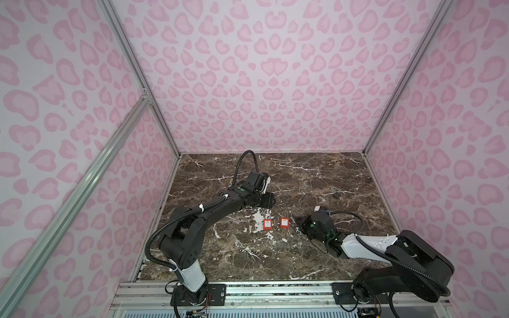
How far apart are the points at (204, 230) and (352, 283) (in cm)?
55.7
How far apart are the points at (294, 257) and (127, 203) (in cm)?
74.0
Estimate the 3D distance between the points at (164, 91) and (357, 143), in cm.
111.9
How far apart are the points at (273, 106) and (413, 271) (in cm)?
85.9
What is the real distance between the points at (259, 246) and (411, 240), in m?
0.564
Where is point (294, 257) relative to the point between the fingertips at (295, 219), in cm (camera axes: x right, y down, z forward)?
-1.7, 14.7, -6.6
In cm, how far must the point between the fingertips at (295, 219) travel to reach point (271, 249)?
17.0
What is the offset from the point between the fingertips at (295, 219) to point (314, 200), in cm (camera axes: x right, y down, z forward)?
11.4, -6.8, 11.1
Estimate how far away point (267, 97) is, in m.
1.001
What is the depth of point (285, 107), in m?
1.038
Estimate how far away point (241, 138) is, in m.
1.186
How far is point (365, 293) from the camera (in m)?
0.651
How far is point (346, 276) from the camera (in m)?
0.790
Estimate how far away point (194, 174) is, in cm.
112.5
